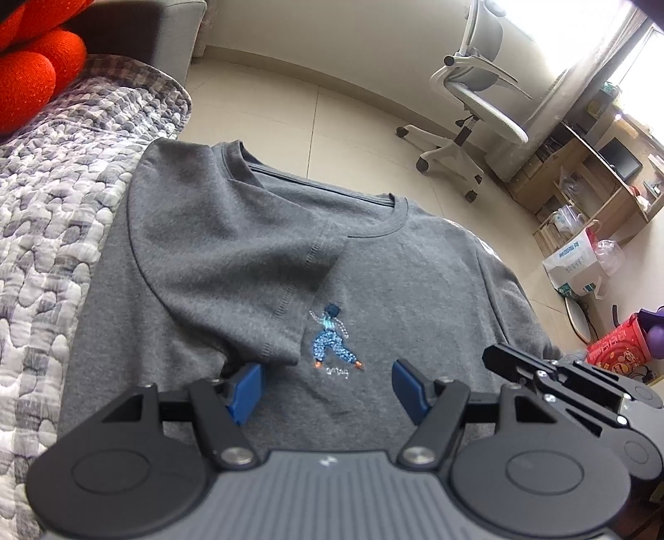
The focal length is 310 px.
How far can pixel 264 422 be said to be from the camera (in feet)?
0.495

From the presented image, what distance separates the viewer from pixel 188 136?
36.58 inches

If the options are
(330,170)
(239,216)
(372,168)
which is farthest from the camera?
(372,168)

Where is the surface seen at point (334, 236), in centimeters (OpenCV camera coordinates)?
(0.5, -4.1, 22.2)

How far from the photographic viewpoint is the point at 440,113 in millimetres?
1736

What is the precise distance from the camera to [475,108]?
1137 millimetres

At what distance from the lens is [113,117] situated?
0.915ft

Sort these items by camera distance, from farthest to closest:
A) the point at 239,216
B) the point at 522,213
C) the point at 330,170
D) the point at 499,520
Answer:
the point at 522,213 > the point at 330,170 > the point at 239,216 > the point at 499,520

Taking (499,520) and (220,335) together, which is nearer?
(499,520)

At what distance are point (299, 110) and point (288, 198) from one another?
4.347ft

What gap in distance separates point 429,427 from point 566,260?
1766 millimetres

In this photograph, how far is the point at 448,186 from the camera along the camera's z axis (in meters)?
1.432

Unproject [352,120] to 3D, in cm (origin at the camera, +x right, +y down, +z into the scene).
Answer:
(13.4, -91.0, 145.9)

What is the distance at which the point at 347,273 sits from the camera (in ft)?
0.752

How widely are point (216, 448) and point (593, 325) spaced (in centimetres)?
205.1

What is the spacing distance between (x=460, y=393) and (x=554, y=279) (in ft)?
5.792

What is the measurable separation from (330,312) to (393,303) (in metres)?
0.054

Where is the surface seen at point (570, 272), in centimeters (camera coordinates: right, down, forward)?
(128.6, -10.6, 126.9)

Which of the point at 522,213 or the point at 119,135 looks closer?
the point at 119,135

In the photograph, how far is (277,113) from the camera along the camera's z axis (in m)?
1.223

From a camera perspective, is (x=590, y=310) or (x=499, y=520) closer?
(x=499, y=520)

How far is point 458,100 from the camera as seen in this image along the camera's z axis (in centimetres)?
115.9

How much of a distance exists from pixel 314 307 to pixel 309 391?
0.185ft
